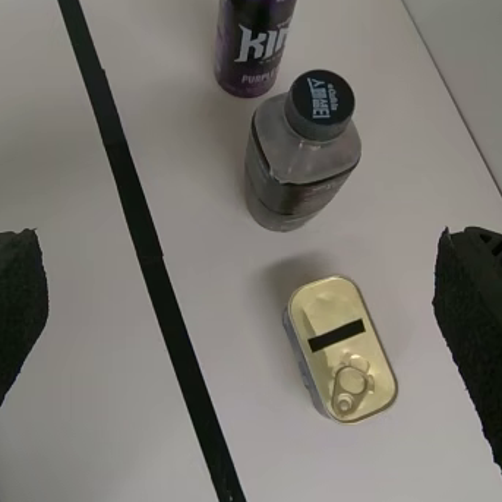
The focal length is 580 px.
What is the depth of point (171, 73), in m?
0.51
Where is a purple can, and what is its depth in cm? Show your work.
Location: (259, 5)
Endpoints: (219, 4), (292, 9)
Apparent size = √((292 − 219)² + (9 − 4)²) = 73 px
Actual size ≈ 5.3 cm
Distance = focal length × actual size / apparent size = 580 × 5.3 / 73 = 42.1 cm
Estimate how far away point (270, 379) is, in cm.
43.7
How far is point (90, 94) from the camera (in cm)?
49.5
